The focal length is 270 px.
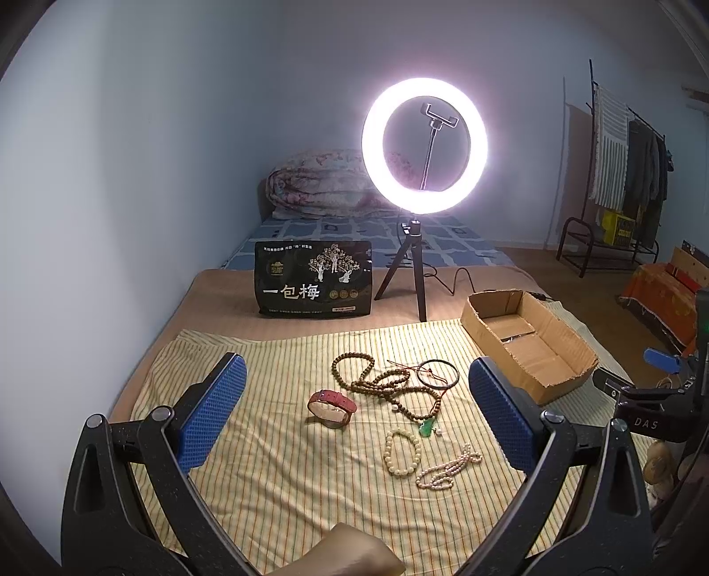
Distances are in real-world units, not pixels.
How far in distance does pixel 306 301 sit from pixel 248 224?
0.70 metres

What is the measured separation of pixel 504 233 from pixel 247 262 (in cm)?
186.6

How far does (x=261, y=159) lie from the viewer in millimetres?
1179

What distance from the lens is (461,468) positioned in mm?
256

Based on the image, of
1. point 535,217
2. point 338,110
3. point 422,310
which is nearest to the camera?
point 422,310

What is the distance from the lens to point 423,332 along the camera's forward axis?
1.648 ft

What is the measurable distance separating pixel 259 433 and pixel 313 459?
79 mm

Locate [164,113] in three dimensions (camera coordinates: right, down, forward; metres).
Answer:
(-0.411, -0.357, 0.397)

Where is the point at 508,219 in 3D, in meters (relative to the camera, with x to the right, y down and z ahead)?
(1.184, -0.466, 1.832)

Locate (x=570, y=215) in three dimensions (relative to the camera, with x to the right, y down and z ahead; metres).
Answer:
(1.873, -0.559, 1.789)

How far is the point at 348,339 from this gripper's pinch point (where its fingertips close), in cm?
36.1

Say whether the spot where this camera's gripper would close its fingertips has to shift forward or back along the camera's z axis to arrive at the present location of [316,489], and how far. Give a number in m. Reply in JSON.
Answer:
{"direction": "forward", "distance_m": 0.106}

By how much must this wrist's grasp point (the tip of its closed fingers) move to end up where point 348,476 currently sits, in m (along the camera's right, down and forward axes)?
(-0.007, 0.192, 0.125)

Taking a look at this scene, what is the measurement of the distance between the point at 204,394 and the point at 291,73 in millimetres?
1768

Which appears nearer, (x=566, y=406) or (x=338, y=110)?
(x=566, y=406)

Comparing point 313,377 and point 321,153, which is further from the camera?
point 321,153

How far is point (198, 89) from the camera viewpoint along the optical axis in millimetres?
513

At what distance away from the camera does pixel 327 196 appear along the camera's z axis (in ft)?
4.01

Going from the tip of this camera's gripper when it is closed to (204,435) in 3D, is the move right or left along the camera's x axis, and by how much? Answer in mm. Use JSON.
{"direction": "left", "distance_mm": 49}

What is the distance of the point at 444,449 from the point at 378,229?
943mm

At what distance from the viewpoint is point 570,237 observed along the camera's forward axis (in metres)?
1.83

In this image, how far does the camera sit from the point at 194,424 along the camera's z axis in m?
0.07

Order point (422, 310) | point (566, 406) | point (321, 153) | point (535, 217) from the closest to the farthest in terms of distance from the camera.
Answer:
1. point (566, 406)
2. point (422, 310)
3. point (321, 153)
4. point (535, 217)

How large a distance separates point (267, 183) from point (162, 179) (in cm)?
73.0

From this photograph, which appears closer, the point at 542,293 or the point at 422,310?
the point at 422,310

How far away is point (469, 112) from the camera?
41.0 centimetres

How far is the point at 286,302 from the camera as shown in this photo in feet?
1.72
